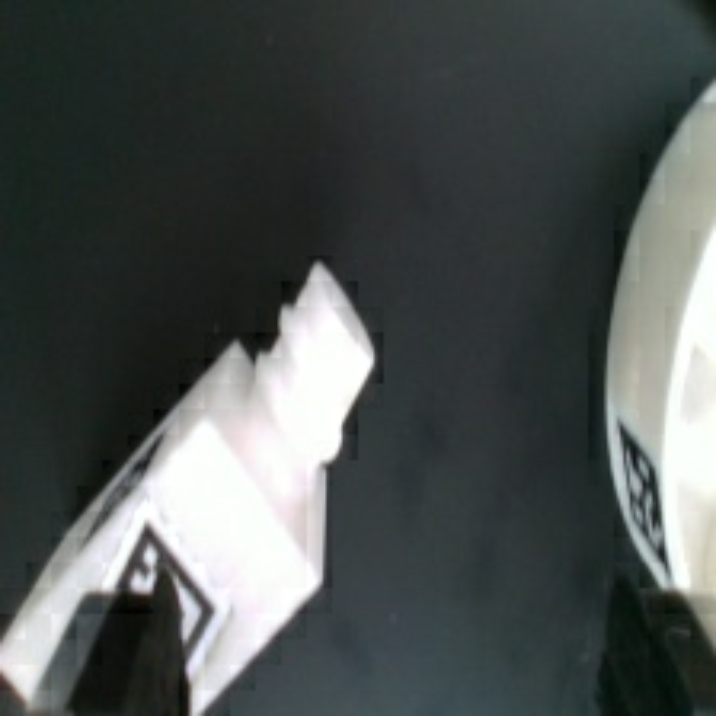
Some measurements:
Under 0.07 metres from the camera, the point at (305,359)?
No.
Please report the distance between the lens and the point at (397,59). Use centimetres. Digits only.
13.6
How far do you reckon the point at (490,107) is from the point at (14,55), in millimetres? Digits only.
127
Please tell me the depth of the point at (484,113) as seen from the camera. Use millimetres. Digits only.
139
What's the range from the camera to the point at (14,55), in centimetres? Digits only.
13.2
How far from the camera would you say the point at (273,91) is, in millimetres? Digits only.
136
